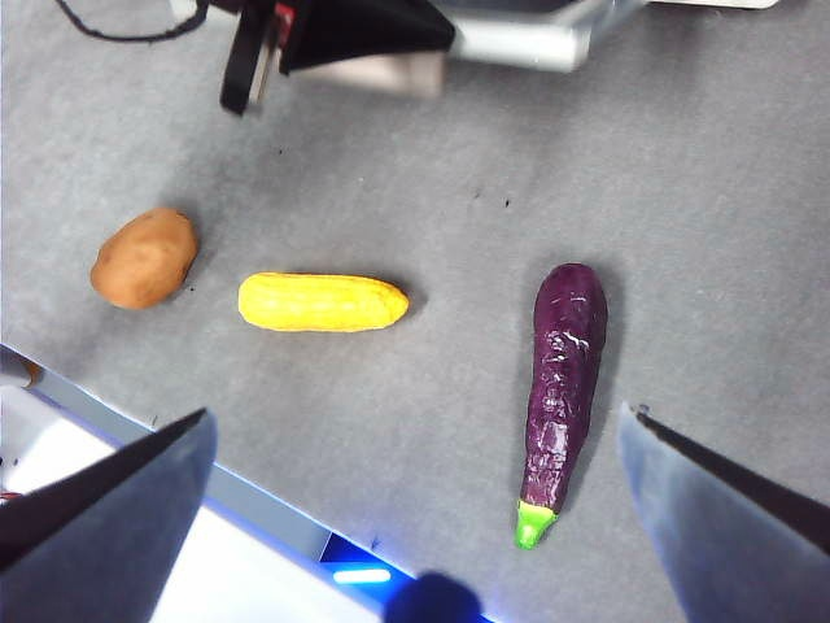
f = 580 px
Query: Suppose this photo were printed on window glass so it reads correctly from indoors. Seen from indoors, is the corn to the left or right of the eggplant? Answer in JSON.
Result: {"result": "left"}
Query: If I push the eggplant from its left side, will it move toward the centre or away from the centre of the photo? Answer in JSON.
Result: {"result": "away from the centre"}
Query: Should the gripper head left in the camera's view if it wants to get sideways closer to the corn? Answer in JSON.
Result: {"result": "yes"}
